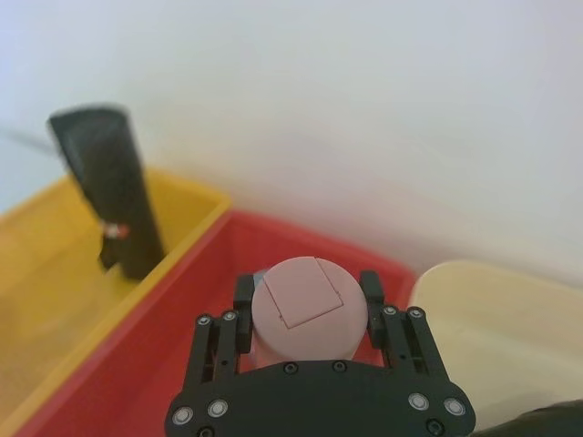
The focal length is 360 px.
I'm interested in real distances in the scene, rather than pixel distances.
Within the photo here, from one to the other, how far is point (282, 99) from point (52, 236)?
273 millimetres

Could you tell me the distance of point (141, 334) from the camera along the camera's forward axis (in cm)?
25.1

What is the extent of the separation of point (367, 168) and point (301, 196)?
3.07 inches

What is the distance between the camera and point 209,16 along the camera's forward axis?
0.889 feet

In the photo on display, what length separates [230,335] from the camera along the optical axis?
0.452 feet

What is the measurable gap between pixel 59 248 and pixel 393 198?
1.115 ft

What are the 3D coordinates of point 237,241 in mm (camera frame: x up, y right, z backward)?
(-22, -52, -337)

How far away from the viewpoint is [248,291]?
0.157 m

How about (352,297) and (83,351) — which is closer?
(352,297)

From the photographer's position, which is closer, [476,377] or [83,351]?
[83,351]

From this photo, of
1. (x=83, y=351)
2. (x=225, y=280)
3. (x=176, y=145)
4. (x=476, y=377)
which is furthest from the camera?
(x=176, y=145)

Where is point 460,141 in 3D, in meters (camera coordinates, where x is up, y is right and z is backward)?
(0.052, 0.114, -0.242)

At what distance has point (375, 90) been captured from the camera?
24.8cm

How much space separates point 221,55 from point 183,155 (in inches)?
5.13

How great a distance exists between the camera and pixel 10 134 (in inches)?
20.71

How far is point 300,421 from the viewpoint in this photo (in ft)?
0.317

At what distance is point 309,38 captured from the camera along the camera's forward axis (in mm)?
247

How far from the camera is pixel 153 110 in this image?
1.196 feet

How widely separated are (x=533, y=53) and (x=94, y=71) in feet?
1.257

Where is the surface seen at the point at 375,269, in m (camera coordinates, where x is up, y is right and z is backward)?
(-0.040, 0.065, -0.281)

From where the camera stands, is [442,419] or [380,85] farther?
[380,85]

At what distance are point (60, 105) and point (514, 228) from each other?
1.632ft

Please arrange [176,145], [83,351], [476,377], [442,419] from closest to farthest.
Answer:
[442,419]
[83,351]
[476,377]
[176,145]
